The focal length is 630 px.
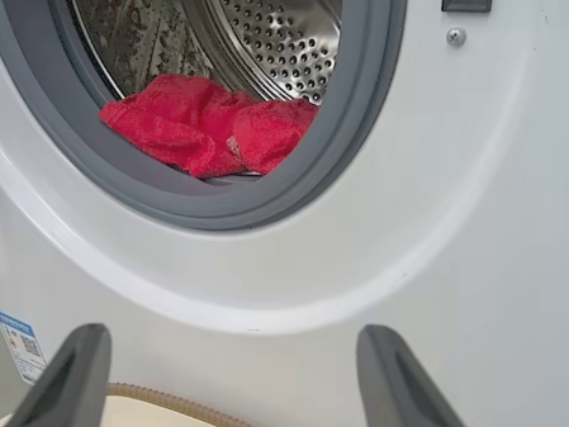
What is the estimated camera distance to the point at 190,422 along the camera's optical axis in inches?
20.39

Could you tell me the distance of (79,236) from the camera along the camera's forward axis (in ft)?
1.77

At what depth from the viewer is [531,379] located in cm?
35.3

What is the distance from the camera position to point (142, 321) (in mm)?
518

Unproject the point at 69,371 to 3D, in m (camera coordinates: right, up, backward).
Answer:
(-0.032, -0.024, -0.089)

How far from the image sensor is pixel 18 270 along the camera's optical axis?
0.59 m

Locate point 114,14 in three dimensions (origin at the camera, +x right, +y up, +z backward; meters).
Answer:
(-0.190, 0.218, -0.702)

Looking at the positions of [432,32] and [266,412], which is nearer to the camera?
[432,32]

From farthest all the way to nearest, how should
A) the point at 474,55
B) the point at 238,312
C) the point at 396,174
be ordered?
the point at 238,312 → the point at 396,174 → the point at 474,55

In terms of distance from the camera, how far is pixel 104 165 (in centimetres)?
49.1

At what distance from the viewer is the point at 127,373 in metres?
0.57

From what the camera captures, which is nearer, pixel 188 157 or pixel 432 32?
pixel 432 32

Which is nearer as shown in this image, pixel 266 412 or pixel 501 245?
pixel 501 245

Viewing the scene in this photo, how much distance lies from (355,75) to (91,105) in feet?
0.88

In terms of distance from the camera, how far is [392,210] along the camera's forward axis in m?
0.37

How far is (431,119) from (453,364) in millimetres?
143

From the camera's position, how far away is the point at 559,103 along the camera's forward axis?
0.29 m

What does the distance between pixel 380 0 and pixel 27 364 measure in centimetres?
58.1

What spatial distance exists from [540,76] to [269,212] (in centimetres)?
18.6

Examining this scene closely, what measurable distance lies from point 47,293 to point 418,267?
38.4 cm

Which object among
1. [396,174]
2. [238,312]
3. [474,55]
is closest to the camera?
[474,55]

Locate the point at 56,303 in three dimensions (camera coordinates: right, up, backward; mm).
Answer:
(-224, -87, -584)

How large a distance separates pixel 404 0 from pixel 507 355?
0.20 m
